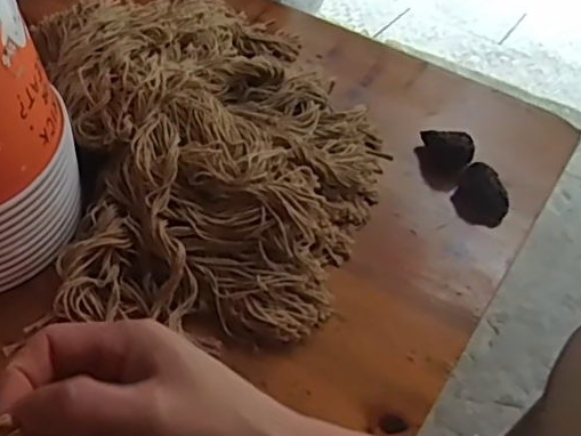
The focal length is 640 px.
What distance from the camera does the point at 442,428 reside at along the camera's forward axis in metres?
1.134

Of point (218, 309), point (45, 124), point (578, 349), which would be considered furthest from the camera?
point (578, 349)

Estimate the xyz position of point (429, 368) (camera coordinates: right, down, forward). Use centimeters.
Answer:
(8.6, 9.6, 44.2)

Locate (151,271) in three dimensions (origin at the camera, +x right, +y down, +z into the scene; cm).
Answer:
(-9.8, 3.7, 43.9)

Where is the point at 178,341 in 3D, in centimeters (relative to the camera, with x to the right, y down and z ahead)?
(-4.9, 5.3, 27.3)

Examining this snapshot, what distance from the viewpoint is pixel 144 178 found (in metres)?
0.439

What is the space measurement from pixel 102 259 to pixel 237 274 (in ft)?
0.308

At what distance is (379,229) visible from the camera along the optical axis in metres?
0.502

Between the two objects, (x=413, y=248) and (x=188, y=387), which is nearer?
(x=188, y=387)

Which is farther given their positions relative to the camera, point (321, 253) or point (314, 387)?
point (321, 253)

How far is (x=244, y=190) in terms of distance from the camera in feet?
1.433

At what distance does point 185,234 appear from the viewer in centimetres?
43.3

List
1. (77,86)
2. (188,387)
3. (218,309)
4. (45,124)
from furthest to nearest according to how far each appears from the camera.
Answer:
(77,86), (218,309), (45,124), (188,387)

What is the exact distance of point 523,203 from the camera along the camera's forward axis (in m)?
0.520

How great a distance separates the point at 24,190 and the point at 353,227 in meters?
0.243

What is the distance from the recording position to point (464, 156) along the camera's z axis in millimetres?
531

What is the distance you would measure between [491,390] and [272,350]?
85.5 centimetres

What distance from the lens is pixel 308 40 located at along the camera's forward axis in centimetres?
63.0

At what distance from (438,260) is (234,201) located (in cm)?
16.2

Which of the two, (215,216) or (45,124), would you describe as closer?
(45,124)

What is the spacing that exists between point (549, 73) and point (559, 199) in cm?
58.1

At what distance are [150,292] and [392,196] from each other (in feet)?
0.681

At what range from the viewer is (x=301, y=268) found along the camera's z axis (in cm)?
44.1
